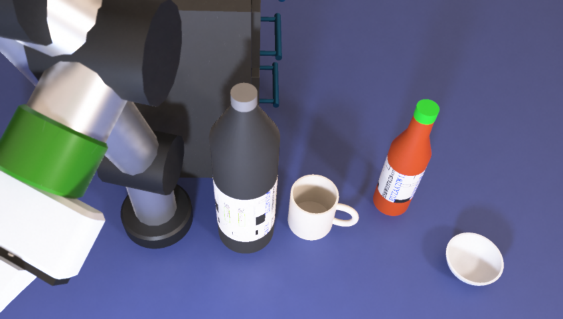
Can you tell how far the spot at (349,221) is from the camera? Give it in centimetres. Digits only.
81.8
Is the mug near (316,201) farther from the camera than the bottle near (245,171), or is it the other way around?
mug
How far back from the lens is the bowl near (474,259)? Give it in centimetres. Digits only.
82.1
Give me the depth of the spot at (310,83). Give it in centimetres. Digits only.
103.6
